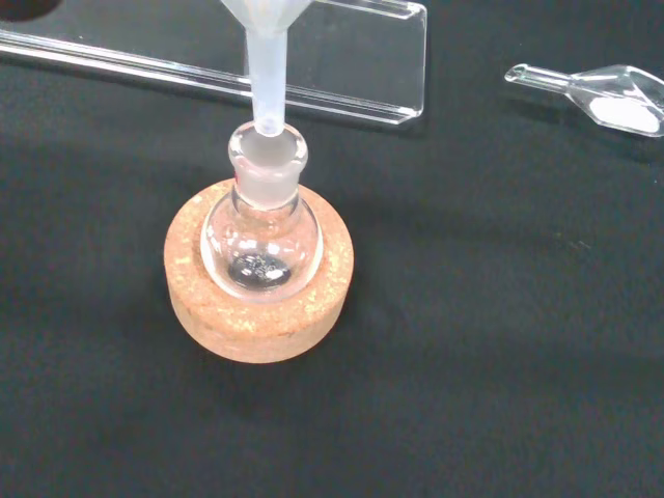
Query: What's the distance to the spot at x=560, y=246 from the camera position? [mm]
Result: 327
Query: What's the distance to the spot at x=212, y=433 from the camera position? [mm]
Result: 251
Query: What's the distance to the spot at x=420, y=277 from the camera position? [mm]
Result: 304
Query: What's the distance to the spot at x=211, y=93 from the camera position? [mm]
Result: 344
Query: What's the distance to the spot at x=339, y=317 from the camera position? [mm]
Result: 286
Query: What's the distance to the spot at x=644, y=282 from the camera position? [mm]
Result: 323
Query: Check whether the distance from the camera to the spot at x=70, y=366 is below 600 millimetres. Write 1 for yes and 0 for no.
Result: 1
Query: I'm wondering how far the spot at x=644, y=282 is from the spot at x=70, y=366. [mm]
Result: 273
